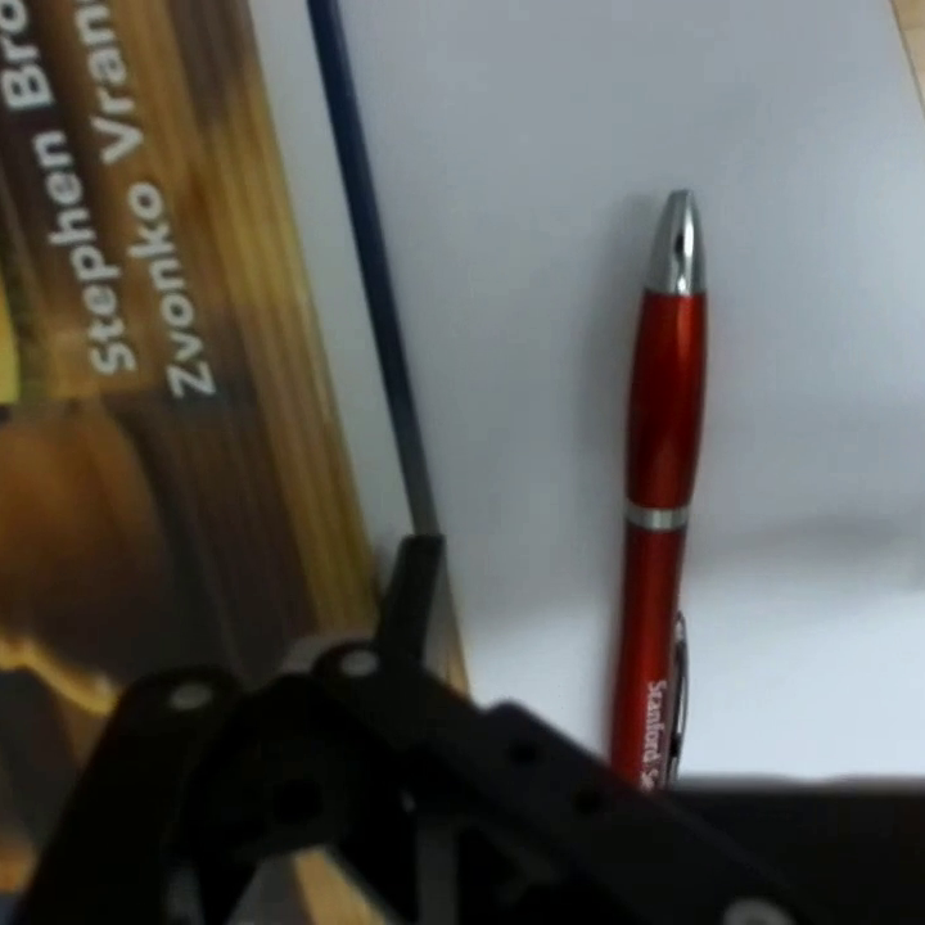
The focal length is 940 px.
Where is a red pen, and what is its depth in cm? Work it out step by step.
Pixel: (671, 355)
Edge pixels: (627, 487), (692, 491)
Size in pixels = √((692 - 627)² + (491 - 487)²) = 65 px
Real size ≈ 1.1 cm
Distance = focal length · real size / size in pixels = 940 · 1.1 / 65 = 15.9 cm
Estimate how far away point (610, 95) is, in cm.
15.0
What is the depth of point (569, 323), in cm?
16.6
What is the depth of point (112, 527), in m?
0.151
